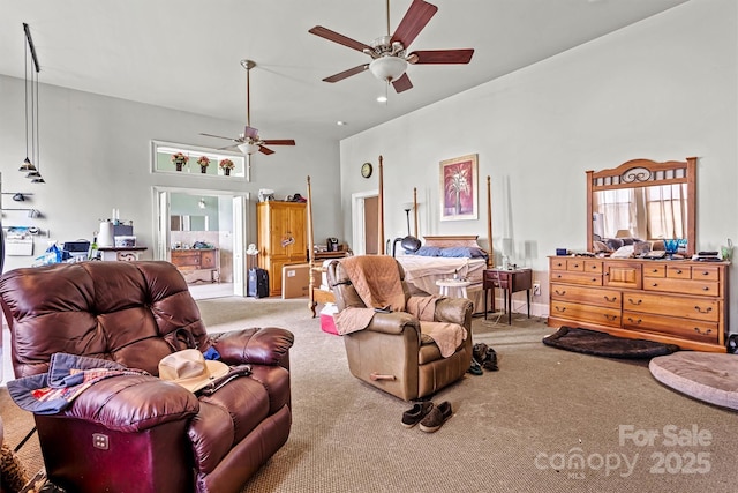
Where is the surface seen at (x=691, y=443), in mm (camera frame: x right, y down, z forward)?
(1763, 1078, 2025)

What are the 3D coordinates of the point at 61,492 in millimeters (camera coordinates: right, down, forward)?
(-1199, 959, 1445)

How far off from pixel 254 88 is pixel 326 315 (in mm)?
3684

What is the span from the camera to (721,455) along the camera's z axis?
1913 mm

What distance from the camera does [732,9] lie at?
3500 mm

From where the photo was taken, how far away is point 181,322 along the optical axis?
6.98ft

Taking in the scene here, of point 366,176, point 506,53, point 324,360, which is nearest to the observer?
point 324,360

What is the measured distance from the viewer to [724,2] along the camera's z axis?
3.54 metres

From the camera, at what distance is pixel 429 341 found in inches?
102

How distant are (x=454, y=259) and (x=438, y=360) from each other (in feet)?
8.89

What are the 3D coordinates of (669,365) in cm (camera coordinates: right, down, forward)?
(232, 92, 287)

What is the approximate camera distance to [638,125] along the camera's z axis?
4105 millimetres

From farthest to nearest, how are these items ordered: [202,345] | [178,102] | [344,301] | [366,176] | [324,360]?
[366,176], [178,102], [324,360], [344,301], [202,345]

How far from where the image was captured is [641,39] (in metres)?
4.05

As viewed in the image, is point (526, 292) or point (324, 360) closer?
point (324, 360)

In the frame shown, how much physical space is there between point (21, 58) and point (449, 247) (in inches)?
244

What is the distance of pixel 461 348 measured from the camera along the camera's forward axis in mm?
2846

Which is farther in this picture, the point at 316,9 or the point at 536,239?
the point at 536,239

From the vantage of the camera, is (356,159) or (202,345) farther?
(356,159)

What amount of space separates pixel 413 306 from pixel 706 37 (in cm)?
394

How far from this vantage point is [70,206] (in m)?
5.56

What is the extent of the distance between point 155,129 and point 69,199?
5.62ft

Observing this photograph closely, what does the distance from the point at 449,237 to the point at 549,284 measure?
1.87 metres
